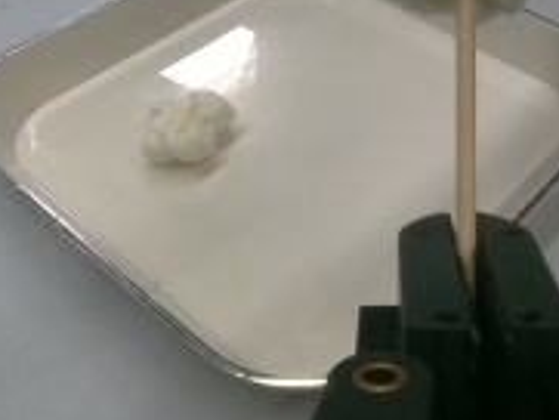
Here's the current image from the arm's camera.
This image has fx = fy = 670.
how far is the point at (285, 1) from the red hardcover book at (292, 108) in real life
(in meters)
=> Red hardcover book not found
